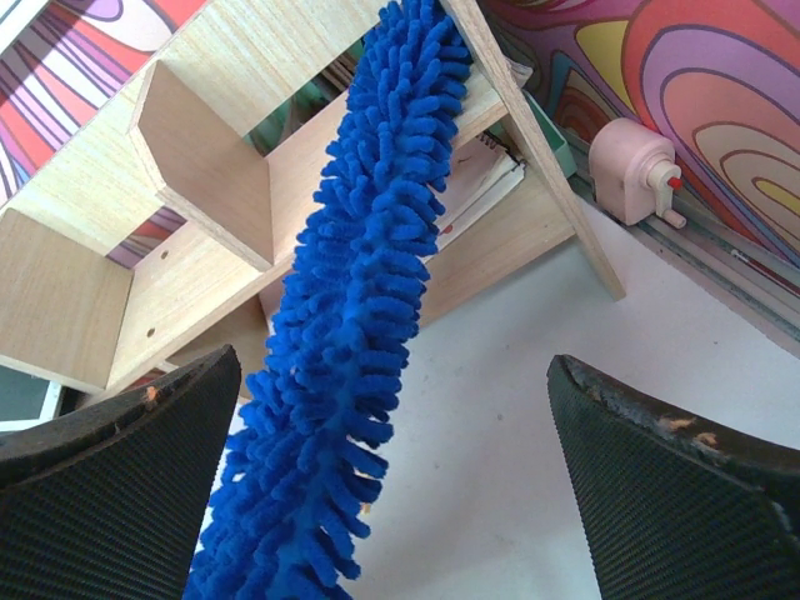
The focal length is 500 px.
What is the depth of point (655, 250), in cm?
46.2
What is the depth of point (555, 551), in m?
0.38
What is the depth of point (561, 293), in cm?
49.1
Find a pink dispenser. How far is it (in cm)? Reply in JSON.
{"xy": [634, 171], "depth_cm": 44.5}
